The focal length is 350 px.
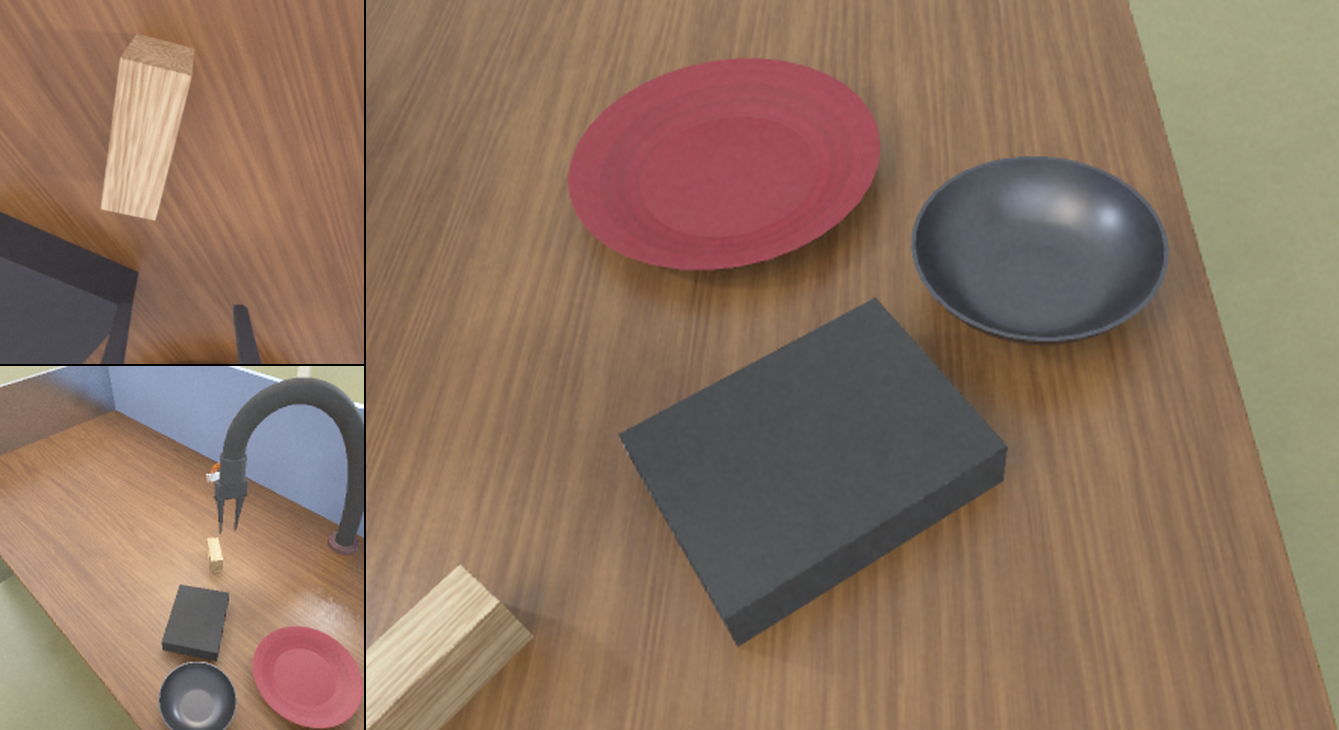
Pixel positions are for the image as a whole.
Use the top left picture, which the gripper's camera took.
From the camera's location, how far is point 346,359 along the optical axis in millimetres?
390

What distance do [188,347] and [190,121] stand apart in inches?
10.75

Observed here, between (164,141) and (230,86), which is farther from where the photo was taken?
(230,86)

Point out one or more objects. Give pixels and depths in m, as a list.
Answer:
- box (28, 297): 0.288 m
- block (145, 124): 0.183 m

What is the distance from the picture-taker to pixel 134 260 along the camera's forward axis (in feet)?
1.039

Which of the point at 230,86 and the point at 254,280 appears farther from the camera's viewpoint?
the point at 254,280

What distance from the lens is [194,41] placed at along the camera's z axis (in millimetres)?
207

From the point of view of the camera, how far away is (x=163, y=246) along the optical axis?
30.4cm

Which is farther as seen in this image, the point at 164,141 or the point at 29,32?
the point at 29,32

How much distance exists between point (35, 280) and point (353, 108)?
0.261 m

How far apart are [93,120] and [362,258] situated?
24.7 centimetres

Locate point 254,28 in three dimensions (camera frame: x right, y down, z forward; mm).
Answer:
(42, -88, 201)

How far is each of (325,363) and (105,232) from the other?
0.974ft

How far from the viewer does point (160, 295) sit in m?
0.343

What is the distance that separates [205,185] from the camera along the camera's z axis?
26.5 cm

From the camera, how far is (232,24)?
0.201m

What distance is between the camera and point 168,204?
0.278 metres

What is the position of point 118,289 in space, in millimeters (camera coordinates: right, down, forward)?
(-54, 91, 299)
